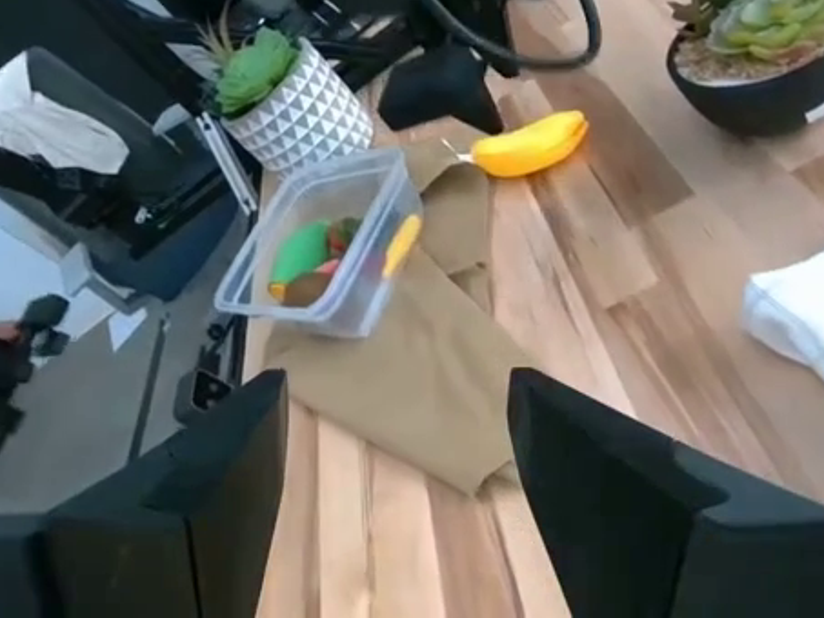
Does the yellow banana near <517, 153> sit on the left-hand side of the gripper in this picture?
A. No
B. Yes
A
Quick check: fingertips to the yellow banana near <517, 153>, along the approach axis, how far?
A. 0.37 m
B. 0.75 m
A
